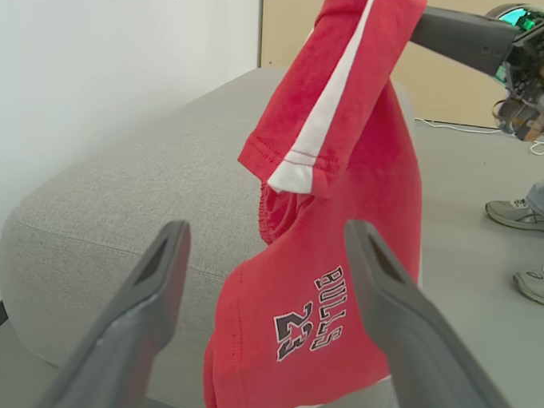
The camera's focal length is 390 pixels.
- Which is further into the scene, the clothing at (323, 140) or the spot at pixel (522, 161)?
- The spot at pixel (522, 161).
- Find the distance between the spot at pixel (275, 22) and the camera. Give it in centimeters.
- 179.9cm.
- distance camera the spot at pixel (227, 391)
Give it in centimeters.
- 24.4cm.
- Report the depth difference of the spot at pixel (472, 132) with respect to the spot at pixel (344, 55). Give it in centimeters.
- 164.9cm.
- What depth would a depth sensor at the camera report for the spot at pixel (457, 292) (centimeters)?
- 90.8cm.
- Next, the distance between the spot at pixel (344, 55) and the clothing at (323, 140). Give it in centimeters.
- 4.1cm.
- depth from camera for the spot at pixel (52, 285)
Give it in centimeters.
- 48.8cm.
